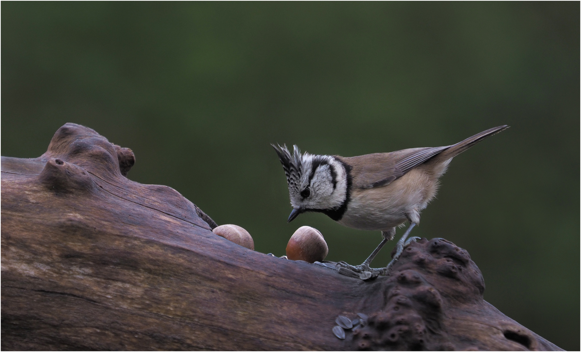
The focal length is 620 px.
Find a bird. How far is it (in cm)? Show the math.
Pixel: (370, 187)
Endpoints: (290, 198), (508, 126)
Size in pixels = √((508 - 290)² + (198 - 126)²) = 230 px
Physical size ≈ 10.6 cm
Depth = focal length · physical size / size in pixels = 620 · 10.6 / 230 = 28.6 cm
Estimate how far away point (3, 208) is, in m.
0.223
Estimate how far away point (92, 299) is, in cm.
21.7
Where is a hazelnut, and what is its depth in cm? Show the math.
Pixel: (306, 245)
Endpoints: (286, 244), (328, 248)
Size in pixels = √((328 - 286)² + (248 - 244)²) = 42 px
Physical size ≈ 1.9 cm
Depth = focal length · physical size / size in pixels = 620 · 1.9 / 42 = 28.0 cm
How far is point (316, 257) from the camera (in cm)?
28.0
